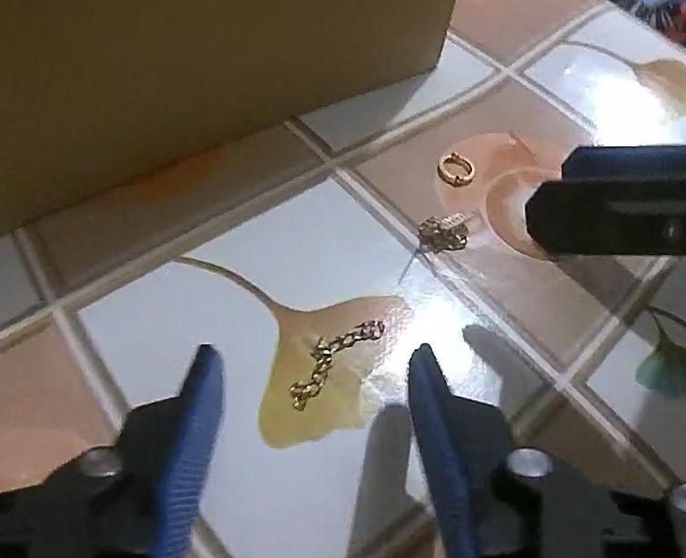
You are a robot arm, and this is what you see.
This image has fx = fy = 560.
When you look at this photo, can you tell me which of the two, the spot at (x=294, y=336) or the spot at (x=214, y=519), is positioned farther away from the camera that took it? The spot at (x=294, y=336)
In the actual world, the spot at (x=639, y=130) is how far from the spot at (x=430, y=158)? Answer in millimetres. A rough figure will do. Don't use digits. Ninety-six millimetres
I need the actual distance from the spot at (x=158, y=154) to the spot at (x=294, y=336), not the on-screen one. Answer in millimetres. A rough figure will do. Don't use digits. Seventy-three millimetres
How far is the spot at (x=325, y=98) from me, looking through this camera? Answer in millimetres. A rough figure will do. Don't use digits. One hundred ninety-two millimetres
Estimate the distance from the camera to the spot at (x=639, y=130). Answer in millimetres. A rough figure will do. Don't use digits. Two hundred one millimetres
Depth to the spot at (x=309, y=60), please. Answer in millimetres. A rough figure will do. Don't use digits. One hundred seventy-two millimetres
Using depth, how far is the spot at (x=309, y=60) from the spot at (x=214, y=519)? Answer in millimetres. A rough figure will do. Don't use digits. One hundred thirty-nine millimetres
